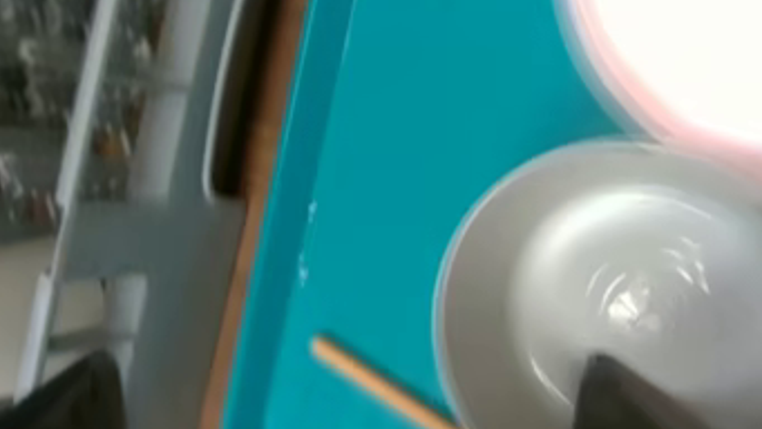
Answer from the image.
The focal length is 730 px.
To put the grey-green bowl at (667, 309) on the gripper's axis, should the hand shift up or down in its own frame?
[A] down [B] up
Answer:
[A] down
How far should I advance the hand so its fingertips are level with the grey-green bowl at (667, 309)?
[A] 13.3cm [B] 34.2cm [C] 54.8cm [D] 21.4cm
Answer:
[A] 13.3cm
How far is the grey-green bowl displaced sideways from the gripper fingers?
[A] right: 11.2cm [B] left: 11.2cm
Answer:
[A] right: 11.2cm
